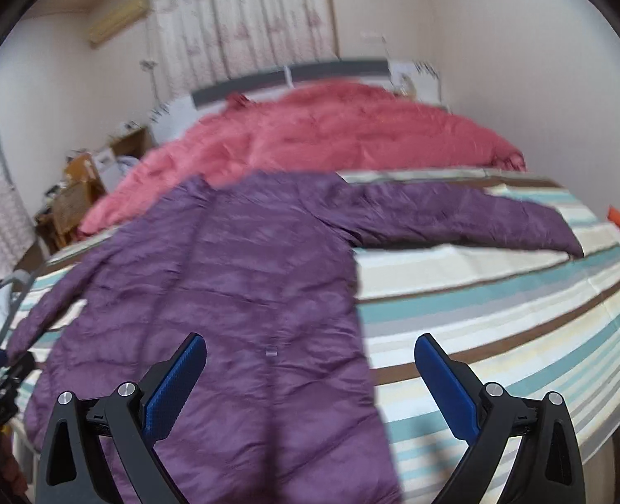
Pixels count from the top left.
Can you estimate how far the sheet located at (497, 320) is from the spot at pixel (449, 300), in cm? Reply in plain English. The vector from the spot at pixel (449, 300) to the sheet located at (497, 320) has a length of 5.8 cm.
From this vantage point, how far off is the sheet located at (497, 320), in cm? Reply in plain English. The range from the camera to the sheet located at (497, 320) is 19.9 cm.
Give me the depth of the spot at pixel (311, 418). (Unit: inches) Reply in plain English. The spot at pixel (311, 418) is at a depth of 5.6 in.
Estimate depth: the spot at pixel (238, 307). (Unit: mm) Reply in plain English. In camera coordinates, the spot at pixel (238, 307) has a depth of 229 mm.
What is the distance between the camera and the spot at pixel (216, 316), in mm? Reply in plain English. In this image, the depth of the spot at pixel (216, 316) is roughly 220 mm.
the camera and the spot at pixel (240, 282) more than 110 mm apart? yes
